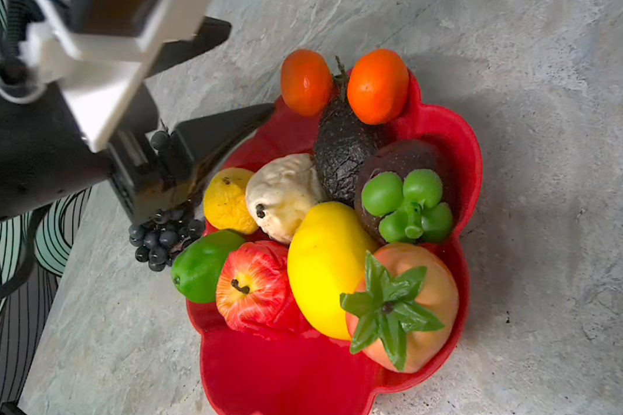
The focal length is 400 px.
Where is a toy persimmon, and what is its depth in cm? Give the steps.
Location: (410, 313)
Endpoints: (374, 360), (426, 249)
Apparent size = √((426 - 374)² + (360 - 249)²) = 123 px
Actual size ≈ 5.7 cm
Distance from the camera = focal length × actual size / apparent size = 400 × 5.7 / 123 = 18.5 cm
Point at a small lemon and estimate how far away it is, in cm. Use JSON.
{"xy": [226, 200], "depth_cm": 32.6}
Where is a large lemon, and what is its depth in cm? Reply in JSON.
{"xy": [324, 265], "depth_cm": 24.3}
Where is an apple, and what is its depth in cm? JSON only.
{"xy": [251, 289], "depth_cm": 27.2}
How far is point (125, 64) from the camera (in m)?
0.153
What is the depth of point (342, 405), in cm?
23.7
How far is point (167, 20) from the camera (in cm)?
14.2
